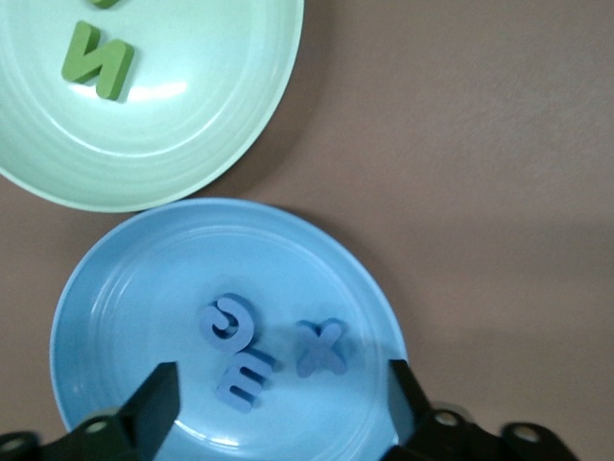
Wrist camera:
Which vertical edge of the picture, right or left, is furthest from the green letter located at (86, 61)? Right.
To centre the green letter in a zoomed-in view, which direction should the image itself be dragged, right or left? Right.
